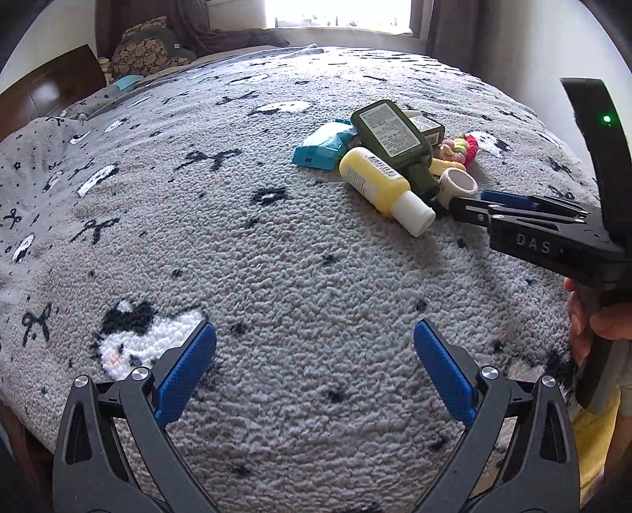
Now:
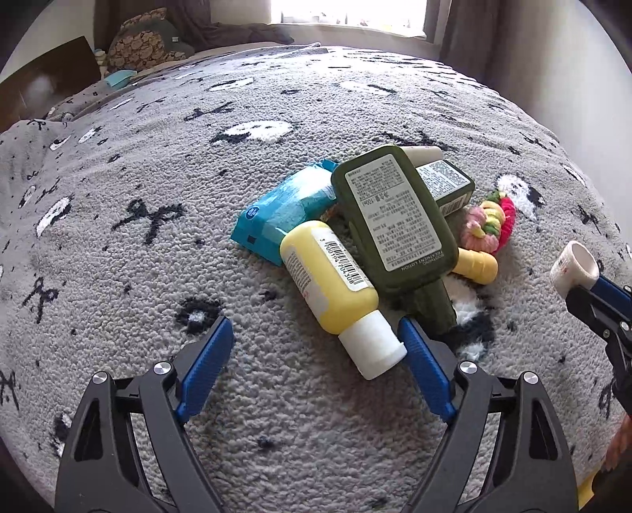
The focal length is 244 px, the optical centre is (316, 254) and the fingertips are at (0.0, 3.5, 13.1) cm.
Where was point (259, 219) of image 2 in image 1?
[312, 147]
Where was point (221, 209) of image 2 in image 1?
[272, 147]
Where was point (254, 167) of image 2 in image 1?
[289, 126]
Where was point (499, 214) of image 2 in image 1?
[465, 144]
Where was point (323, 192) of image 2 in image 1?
[347, 131]
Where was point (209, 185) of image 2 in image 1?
[257, 137]
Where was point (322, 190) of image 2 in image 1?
[347, 130]
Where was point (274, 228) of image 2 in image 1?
[325, 148]
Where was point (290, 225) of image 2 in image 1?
[335, 145]
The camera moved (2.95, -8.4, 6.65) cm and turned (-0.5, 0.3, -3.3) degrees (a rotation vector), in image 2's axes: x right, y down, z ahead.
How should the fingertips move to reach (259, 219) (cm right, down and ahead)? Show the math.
In image 1: (312, 147)
Lens distortion: too large to triangulate
Depth by eye ≈ 13.9 cm
Right of the camera ≈ -3.4 cm
Down from the camera ≈ -2.0 cm
From the fingertips = (right, down, depth) - fingertips = (-3.4, -2.0, 13.9) - (0.0, 3.5, 13.1) = (-3.4, -5.5, 0.8) cm
Between the fingers? no
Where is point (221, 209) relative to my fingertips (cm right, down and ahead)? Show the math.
In image 1: (272, 147)
Lens distortion: too large to triangulate
Depth by eye ≈ 16.9 cm
Right of the camera ≈ -7.0 cm
Down from the camera ≈ -3.3 cm
From the fingertips = (right, down, depth) - fingertips = (-7.0, -3.3, 16.9) - (0.0, 3.5, 13.1) = (-7.0, -6.8, 3.8) cm
Between the fingers? no
